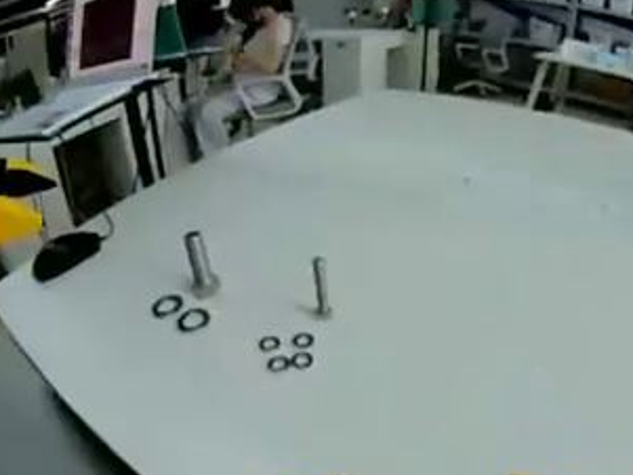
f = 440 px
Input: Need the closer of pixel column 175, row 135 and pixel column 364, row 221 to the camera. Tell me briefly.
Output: Pixel column 364, row 221 is nearer.
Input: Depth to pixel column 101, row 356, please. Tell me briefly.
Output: The depth is 0.39 m.
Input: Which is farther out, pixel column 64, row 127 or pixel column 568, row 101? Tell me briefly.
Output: Pixel column 568, row 101 is further away.
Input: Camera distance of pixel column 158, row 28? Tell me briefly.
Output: It's about 1.80 m away.
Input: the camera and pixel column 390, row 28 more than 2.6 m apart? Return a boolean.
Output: True
